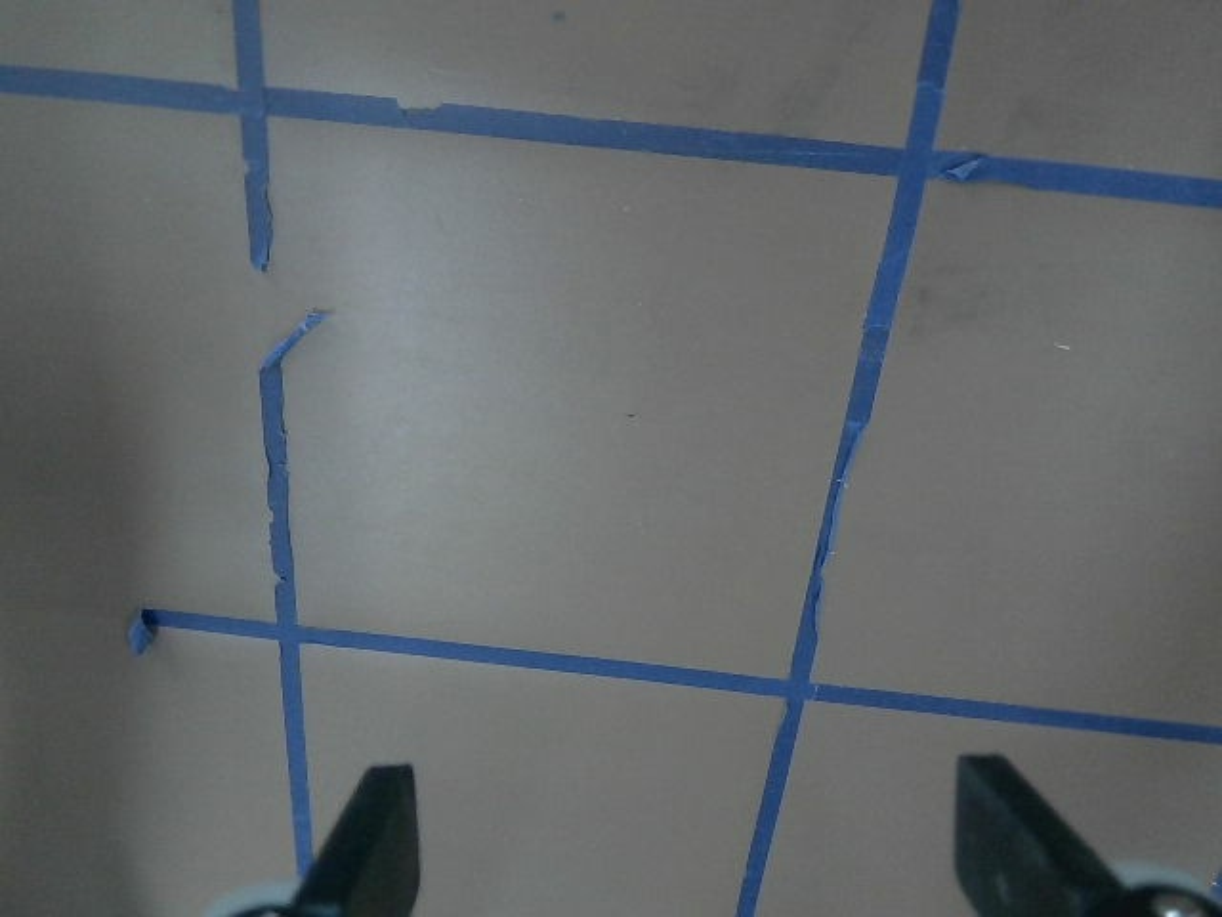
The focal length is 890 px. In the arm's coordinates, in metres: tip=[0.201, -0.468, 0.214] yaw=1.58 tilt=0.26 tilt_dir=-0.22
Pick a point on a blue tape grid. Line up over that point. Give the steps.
Blue tape grid: pixel (256, 100)
Going straight down, the gripper lands at: (677, 416)
Offset right in the picture ≈ -0.155 m
Offset up in the picture ≈ 0.125 m
Picture right, in the arm's axes = (cos(yaw), sin(yaw)) = (cos(1.58), sin(1.58)) = (-0.009, 1.000)
Picture up, in the arm's axes = (-sin(yaw), cos(yaw)) = (-1.000, -0.009)
Move = offset right × picture right + offset up × picture up = -0.155 × (-0.009, 1.000) + 0.125 × (-1.000, -0.009) = (-0.124, -0.156) m
Goal = tip + move = (0.201, -0.468) + (-0.124, -0.156) = (0.077, -0.624) m
Length of the move = √((-0.124)² + (-0.156)²) = 0.199 m
Lined up before the move (within 0.02 m)? 0.199 ≥ 0.02, so no
